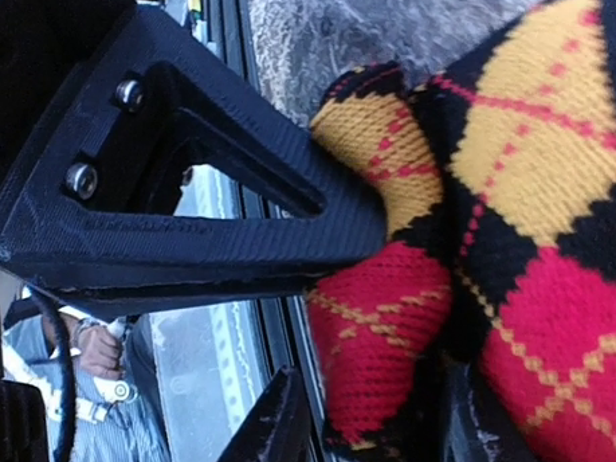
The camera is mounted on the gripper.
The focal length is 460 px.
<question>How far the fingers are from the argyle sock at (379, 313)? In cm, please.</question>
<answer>about 1.5 cm</answer>
